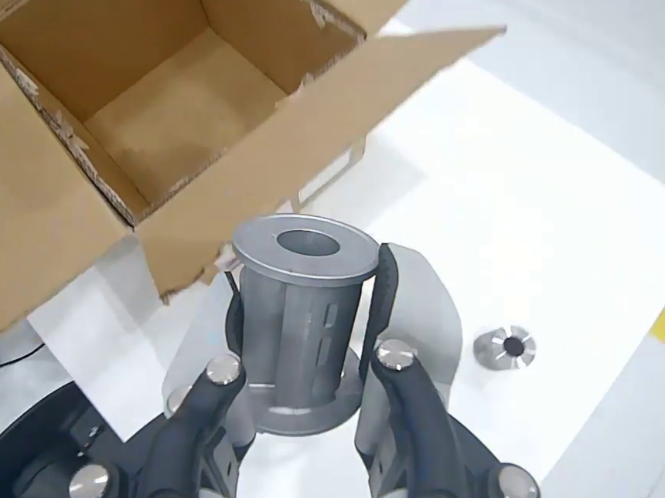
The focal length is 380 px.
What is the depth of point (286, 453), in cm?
36.0
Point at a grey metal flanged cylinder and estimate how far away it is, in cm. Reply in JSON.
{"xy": [305, 273], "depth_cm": 9.9}
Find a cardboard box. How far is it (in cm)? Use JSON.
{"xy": [164, 66], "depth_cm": 50.3}
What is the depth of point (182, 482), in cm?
6.4
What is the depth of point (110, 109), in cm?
48.8
